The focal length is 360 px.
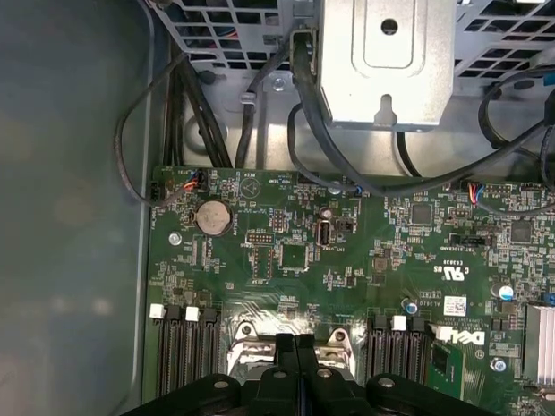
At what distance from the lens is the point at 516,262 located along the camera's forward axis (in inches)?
8.14

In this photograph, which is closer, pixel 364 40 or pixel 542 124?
pixel 364 40

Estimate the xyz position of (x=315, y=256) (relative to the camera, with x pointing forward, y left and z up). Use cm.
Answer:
(21.2, -2.3, -2.9)

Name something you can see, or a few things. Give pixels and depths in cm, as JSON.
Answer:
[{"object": "metal drive cage", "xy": [389, 55], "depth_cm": 13.0}]

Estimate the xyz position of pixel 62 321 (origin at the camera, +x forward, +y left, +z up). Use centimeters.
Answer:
(14.0, 8.6, -4.6)

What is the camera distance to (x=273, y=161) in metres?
0.228

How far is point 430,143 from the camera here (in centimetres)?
22.3

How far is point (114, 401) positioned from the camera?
18.6 cm

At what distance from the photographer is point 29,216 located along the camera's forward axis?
0.119m

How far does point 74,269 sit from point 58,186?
3.6 cm

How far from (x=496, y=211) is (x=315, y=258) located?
0.103 m

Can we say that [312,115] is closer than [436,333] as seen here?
Yes

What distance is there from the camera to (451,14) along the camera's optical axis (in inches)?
5.12

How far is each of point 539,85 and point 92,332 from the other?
28.6cm

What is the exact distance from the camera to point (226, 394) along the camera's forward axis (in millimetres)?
102

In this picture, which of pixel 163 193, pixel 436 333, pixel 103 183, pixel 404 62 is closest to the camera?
pixel 404 62

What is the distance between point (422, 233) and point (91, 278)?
0.178 metres

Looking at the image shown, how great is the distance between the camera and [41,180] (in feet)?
0.407
